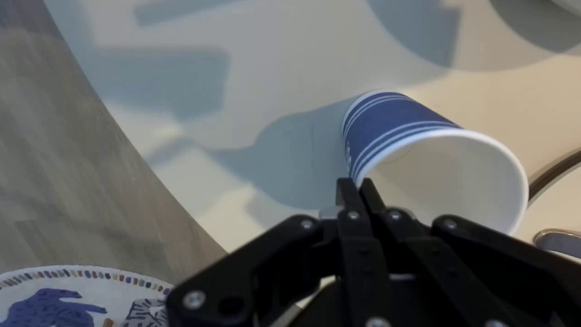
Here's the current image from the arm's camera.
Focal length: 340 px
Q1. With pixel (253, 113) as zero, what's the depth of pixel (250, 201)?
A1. Pixel (250, 201) is 4.3 centimetres farther back.

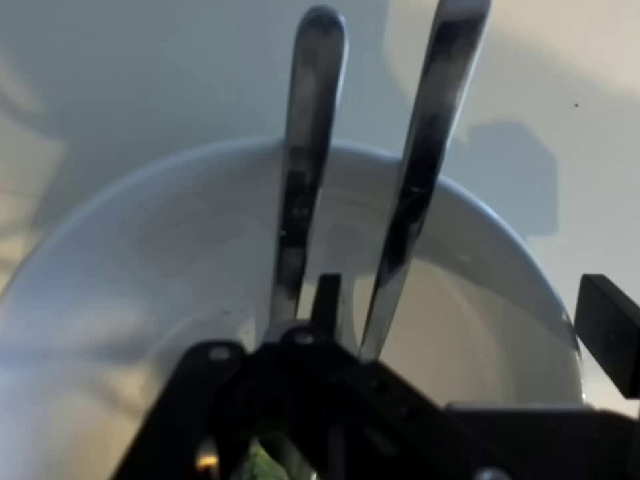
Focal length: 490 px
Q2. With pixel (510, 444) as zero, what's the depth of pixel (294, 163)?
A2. Pixel (294, 163) is 5.3 centimetres farther back.

